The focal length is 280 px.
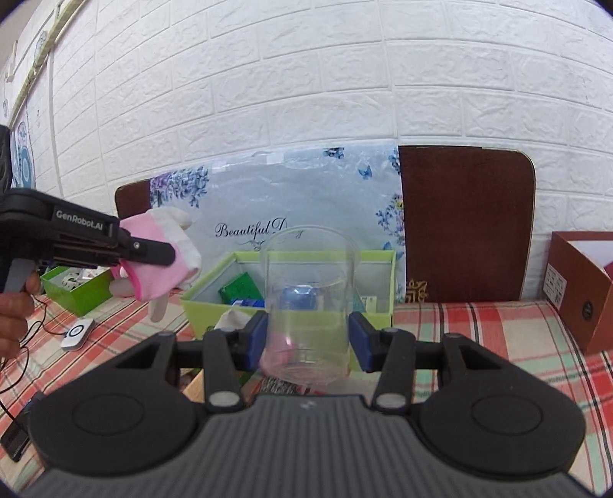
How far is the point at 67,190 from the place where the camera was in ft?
2.256

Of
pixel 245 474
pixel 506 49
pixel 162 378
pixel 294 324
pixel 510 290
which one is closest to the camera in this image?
pixel 245 474

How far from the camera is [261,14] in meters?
0.354

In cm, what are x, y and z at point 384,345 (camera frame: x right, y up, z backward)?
(2.7, -3.5, -9.4)

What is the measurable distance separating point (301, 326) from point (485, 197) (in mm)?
357

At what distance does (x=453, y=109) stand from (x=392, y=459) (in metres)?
0.428

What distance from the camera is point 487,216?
35.5cm

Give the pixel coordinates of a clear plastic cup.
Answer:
(310,291)

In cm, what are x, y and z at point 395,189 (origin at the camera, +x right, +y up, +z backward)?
(12.5, 8.4, -38.8)

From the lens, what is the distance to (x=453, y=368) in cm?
6.7

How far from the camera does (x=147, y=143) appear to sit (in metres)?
0.515

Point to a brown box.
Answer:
(582,291)

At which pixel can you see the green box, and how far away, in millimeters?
[241,289], 460 millimeters

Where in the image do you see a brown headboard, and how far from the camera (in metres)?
[464, 222], 0.370 metres

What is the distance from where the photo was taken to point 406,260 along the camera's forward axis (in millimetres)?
419

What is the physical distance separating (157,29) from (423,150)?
58.3cm

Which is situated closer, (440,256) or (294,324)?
(294,324)

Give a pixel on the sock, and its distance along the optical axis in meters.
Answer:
(154, 278), 0.190 meters

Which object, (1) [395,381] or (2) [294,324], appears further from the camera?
(2) [294,324]

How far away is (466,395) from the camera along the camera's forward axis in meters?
0.052

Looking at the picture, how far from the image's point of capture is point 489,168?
0.332 m

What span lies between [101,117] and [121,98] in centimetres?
10.2
